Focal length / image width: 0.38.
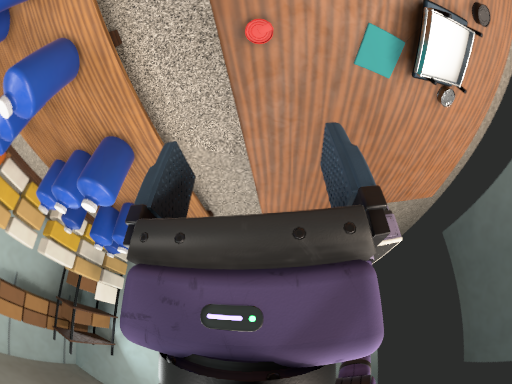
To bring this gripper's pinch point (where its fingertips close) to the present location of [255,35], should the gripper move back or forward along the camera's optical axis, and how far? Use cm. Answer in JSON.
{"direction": "forward", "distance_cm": 11.9}

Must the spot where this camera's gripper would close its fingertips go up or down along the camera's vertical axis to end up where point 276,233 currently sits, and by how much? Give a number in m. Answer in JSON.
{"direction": "down", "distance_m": 0.041}

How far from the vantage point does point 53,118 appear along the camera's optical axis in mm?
884

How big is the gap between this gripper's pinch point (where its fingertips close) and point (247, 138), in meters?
0.33

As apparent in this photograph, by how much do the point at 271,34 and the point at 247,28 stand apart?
1.58 inches

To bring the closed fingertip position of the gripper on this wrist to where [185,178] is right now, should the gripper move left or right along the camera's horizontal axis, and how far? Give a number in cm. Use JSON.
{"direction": "left", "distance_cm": 4.6}

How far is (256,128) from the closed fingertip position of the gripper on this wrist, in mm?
315

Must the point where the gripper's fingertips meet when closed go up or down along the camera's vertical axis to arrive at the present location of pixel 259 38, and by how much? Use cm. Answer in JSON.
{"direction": "up", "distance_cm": 22.3}

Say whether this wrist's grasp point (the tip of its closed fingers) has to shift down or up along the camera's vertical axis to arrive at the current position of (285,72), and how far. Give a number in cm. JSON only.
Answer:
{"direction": "up", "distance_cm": 19.4}

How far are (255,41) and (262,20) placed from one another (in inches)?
1.57

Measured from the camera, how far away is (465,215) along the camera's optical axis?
257.6 cm

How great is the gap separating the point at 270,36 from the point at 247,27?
40mm

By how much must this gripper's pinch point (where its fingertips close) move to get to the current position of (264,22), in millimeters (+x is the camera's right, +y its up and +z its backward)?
(16, 241, -100)

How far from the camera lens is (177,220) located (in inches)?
2.87

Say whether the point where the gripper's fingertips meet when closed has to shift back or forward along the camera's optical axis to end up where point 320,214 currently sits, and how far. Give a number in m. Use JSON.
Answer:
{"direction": "back", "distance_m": 0.063}

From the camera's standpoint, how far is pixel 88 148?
1.19m

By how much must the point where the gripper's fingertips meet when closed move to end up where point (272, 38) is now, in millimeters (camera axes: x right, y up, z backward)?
(31, 232, -131)

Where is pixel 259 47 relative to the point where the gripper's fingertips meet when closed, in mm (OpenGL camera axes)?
(9, 222, -146)

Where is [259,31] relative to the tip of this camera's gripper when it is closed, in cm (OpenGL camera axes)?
(0.8, 22.9, -11.2)

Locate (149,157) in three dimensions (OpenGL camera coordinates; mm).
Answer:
(-812, 263, -1330)
